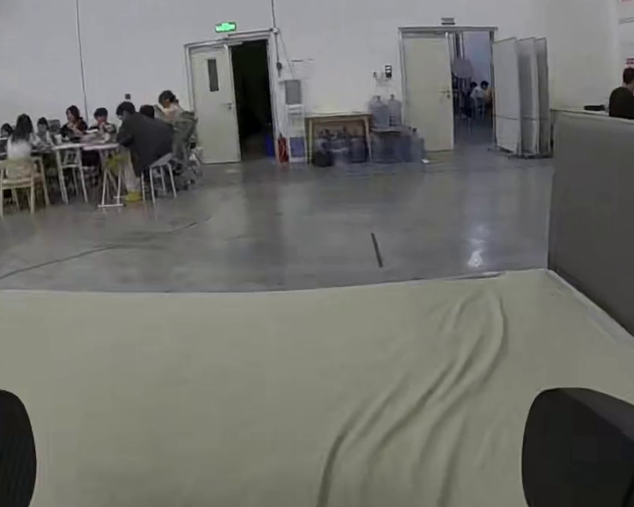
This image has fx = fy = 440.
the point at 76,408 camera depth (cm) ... 82
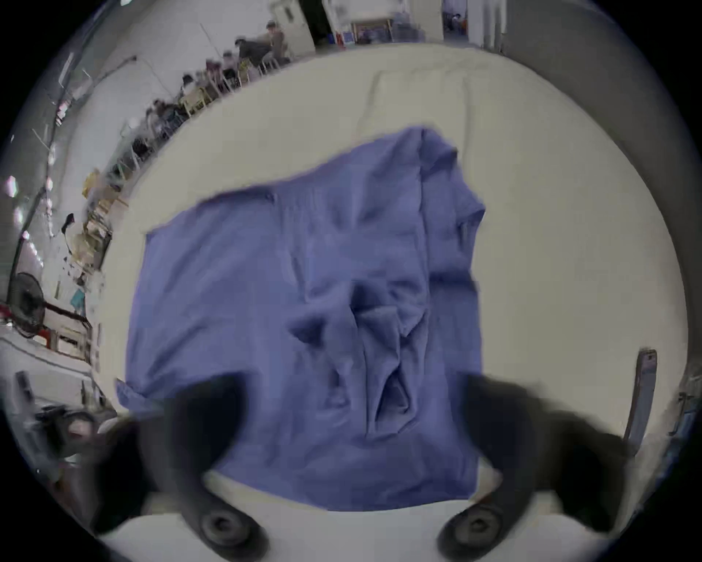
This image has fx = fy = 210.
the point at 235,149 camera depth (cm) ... 33
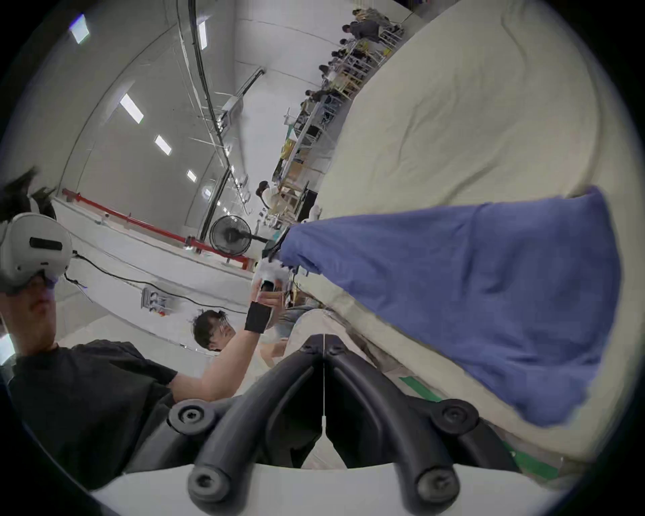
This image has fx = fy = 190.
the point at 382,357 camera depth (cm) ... 30
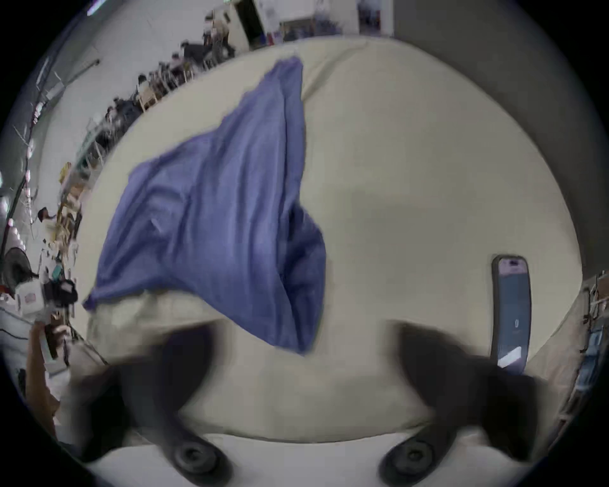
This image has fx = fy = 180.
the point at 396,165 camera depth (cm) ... 19
